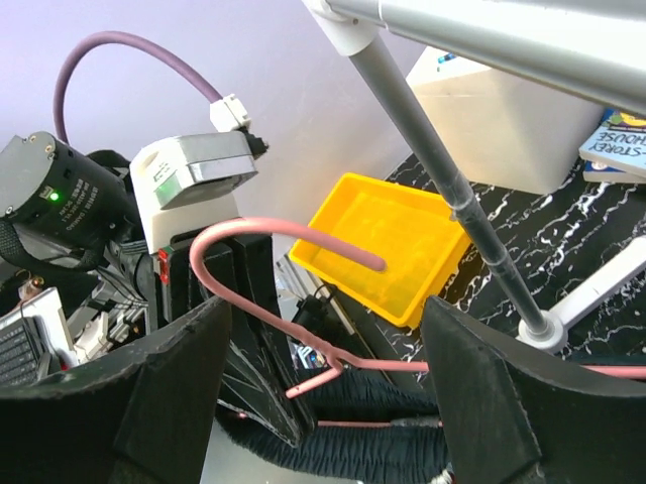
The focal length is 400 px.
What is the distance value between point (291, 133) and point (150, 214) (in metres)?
0.714

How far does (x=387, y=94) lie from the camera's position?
0.229 meters

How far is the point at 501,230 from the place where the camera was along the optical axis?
68.8 centimetres

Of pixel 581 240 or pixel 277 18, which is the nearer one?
pixel 581 240

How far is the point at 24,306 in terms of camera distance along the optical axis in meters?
0.745

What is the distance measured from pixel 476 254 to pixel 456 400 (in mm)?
634

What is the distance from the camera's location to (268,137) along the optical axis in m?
0.850

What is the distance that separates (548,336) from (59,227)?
1.842 ft

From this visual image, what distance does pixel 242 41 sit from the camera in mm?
733

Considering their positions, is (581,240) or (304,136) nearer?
(581,240)

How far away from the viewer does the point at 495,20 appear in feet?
0.289

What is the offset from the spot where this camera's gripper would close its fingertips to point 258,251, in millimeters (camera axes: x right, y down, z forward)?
(-37, -16, 75)

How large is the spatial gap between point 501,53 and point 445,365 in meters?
0.081

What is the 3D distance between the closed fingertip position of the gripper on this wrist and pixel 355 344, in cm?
62.9

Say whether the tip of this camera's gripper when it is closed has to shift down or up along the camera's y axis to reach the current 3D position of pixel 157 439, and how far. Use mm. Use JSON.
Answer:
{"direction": "down", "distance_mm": 22}

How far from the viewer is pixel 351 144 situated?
933 mm

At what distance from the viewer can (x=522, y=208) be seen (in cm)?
68.5

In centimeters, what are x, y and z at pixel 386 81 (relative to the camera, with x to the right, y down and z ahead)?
(3.3, -9.4, 22.3)

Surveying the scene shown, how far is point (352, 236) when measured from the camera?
905mm

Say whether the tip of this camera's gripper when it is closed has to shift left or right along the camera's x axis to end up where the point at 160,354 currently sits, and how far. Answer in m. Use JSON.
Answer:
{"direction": "left", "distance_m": 0.035}

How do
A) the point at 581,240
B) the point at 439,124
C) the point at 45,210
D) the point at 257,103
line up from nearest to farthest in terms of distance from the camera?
1. the point at 45,210
2. the point at 581,240
3. the point at 439,124
4. the point at 257,103

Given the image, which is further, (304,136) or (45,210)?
(304,136)

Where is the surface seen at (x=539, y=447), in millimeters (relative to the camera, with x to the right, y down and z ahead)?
(34, 32, 63)

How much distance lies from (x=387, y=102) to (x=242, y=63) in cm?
61.5

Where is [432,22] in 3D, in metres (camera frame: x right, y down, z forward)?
(0.029, -0.061, 0.107)

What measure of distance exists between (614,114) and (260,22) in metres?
0.624

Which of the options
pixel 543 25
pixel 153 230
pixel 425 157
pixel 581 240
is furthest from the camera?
pixel 581 240
